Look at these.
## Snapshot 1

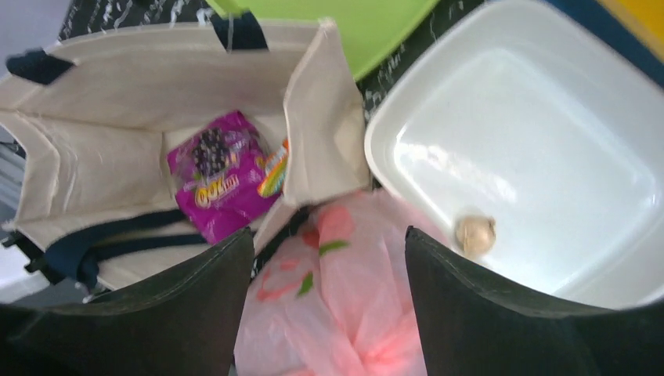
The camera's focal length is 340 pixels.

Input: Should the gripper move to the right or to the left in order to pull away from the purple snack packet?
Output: right
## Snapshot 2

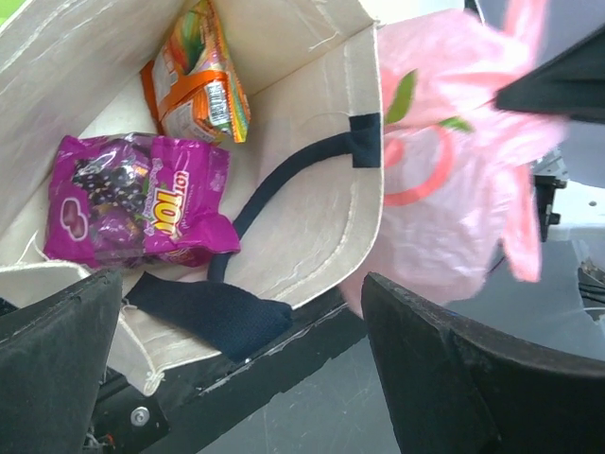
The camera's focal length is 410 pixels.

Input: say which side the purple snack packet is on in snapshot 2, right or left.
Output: left
